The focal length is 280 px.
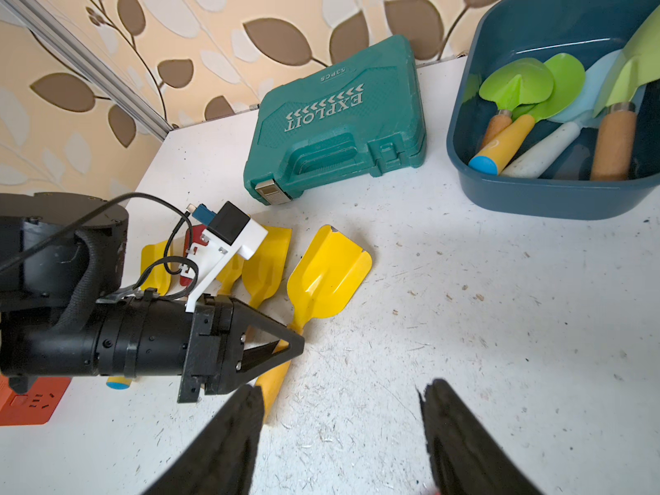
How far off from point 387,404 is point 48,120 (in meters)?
0.765

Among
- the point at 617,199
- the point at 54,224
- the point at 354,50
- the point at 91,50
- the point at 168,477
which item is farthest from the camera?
the point at 91,50

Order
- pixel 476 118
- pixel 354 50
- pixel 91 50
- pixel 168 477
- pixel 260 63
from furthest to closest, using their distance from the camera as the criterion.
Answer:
pixel 91 50 → pixel 260 63 → pixel 354 50 → pixel 476 118 → pixel 168 477

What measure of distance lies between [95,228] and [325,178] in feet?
0.775

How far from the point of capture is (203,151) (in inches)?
22.50

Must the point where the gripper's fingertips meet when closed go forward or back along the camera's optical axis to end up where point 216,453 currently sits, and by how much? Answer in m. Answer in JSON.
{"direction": "back", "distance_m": 0.019}

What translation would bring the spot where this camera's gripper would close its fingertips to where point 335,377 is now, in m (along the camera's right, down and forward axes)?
(0.004, 0.068, 0.176)

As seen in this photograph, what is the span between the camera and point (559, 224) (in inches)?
9.62

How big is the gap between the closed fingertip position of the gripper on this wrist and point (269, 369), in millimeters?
176

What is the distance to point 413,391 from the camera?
24.0cm

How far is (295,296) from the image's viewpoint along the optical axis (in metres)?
0.304

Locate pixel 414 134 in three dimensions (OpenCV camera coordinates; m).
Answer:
(0.090, -0.112, 0.291)

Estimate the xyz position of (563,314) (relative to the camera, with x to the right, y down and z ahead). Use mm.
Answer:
(186, 50, 217)

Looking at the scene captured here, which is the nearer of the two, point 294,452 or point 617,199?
point 617,199

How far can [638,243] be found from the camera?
8.48 inches

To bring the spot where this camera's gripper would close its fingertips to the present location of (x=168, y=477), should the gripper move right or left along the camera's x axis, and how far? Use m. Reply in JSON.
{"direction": "left", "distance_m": 0.039}

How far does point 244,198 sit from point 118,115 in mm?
463

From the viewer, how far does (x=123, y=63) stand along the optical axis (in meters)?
0.580

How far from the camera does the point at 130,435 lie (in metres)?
0.346

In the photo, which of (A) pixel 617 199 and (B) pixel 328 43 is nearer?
(A) pixel 617 199

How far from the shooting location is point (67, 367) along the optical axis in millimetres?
190

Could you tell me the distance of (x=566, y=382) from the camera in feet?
0.659

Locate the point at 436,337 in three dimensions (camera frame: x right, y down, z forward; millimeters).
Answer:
(96, 75, 249)

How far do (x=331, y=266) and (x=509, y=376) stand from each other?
17.5cm

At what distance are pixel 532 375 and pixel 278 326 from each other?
8.18 inches

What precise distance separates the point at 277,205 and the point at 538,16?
1.207 ft
